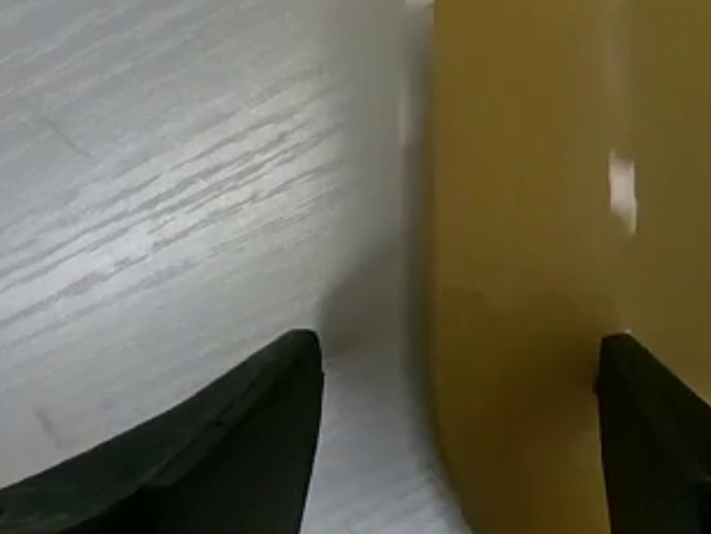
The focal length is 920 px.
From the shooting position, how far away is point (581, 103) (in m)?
0.13

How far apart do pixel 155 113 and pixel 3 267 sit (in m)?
0.04

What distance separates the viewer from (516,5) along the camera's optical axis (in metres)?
0.13

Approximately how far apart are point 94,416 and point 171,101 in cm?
5.8

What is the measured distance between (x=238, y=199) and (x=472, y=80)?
0.140 ft

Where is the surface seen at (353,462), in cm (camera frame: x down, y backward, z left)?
(3.4, -16.2, 0.0)

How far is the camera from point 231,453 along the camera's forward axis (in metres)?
0.10

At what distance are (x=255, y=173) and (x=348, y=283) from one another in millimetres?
23

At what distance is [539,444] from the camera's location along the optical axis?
150 mm

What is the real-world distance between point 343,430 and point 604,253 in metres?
0.06

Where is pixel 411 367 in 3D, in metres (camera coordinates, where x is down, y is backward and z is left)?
(0.017, -0.155, -0.010)

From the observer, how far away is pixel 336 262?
151 mm

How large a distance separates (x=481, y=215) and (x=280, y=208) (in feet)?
0.11

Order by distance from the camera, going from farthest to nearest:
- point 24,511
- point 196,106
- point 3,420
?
1. point 3,420
2. point 196,106
3. point 24,511

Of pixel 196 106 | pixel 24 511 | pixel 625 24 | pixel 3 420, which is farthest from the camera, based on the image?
pixel 3 420

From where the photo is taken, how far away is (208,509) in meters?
0.09

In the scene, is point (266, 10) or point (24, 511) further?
point (266, 10)

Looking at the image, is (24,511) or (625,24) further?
(625,24)

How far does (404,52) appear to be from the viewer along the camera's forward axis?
139 mm

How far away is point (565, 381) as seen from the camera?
14.6 centimetres

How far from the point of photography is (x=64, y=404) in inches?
6.64

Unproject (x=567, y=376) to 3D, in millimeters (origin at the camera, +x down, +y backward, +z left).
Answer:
(18, -145, -34)

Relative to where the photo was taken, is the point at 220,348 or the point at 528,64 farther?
the point at 220,348
